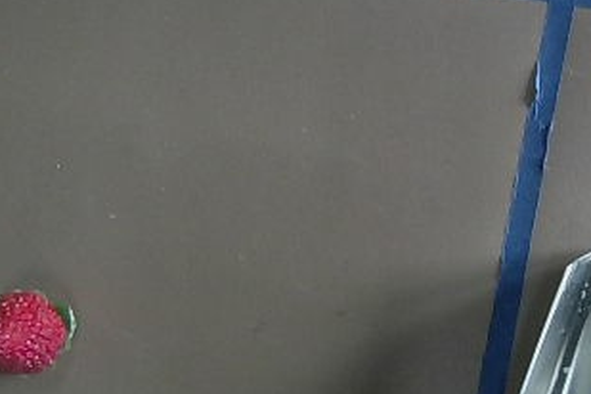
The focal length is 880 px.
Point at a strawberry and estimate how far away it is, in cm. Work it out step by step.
Position in the image: (23, 331)
Edge pixels: (23, 291), (23, 372)
Size in pixels = 372 - 291 = 81 px
True size: about 3.0 cm
Depth = focal length * true size / size in pixels = 880 * 3.0 / 81 = 32.6 cm
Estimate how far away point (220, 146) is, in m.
0.348
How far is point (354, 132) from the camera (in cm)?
34.5
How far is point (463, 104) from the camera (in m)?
0.344
